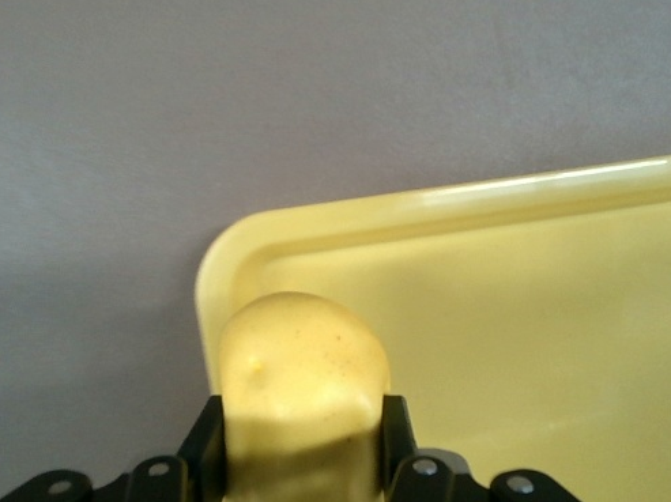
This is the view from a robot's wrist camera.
| range to the spot at pixel (331, 486) (inches) | 5.2 |
| potato pixel | (300, 422) |
| line length the spot at pixel (633, 373) to the spot at pixel (591, 389) (inches) | 0.9 |
